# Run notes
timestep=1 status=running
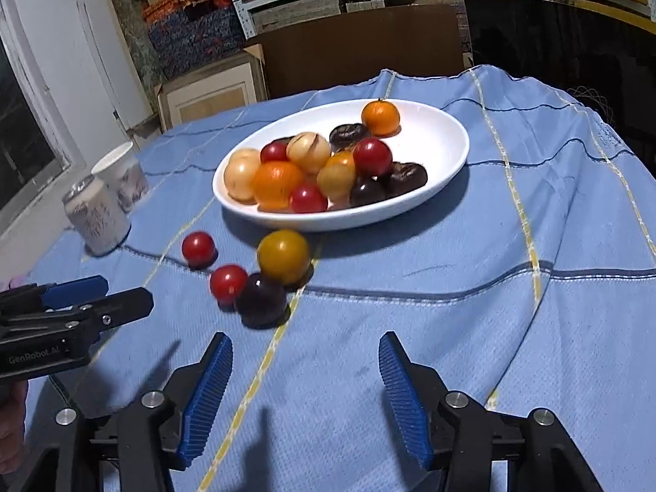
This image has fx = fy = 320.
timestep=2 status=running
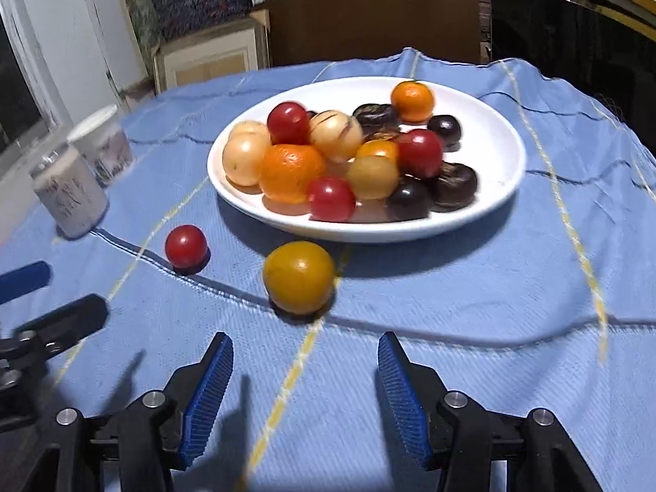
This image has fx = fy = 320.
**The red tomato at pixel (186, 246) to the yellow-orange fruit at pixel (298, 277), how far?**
About 87 mm.

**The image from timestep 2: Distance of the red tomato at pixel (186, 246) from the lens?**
About 191 mm.

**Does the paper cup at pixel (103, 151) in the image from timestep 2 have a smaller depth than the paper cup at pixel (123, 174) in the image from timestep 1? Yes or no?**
Yes.

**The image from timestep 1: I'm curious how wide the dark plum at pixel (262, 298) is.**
About 31 mm.

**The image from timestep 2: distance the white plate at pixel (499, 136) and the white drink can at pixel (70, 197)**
About 397 mm.

